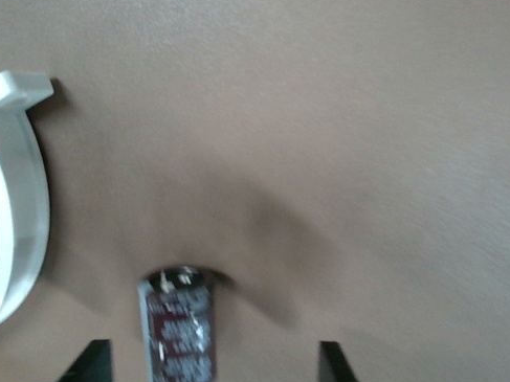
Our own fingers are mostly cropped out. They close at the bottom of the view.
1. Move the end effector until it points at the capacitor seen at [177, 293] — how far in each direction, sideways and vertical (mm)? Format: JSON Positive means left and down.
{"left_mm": 13, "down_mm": -34}
